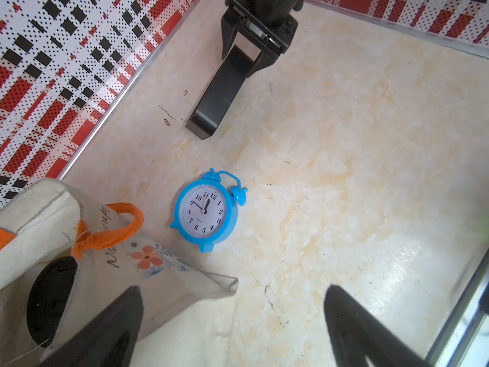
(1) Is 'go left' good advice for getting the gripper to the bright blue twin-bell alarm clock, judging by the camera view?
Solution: Yes
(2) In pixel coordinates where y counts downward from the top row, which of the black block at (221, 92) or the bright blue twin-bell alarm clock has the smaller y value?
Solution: The black block
